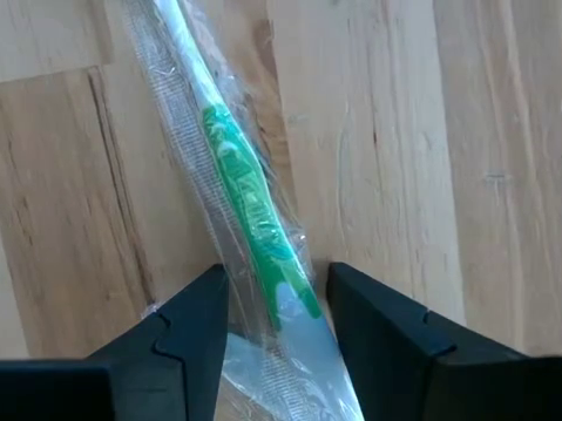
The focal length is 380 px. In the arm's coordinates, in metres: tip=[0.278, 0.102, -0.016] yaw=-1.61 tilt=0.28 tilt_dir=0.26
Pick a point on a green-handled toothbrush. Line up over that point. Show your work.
Green-handled toothbrush: at (248, 218)
Spot straight below the gripper: (286, 275)
Error right in the image ≈ -0.010 m
Error up in the image ≈ 0.017 m
Image right, in the arm's axes = (cos(yaw), sin(yaw)) = (cos(-1.61), sin(-1.61)) = (-0.039, -0.999)
Image up, in the arm's axes = (-sin(yaw), cos(yaw)) = (0.999, -0.039)
Move = error right × image right + error up × image up = -0.010 × (-0.039, -0.999) + 0.017 × (0.999, -0.039) = (0.017, 0.009) m
Goal = tip + move = (0.278, 0.102) + (0.017, 0.009) = (0.295, 0.111) m
Distance to move = √(0.017² + 0.009²) = 0.019 m
Lined up before moving (within 0.02 m)? 0.019 < 0.02, so yes
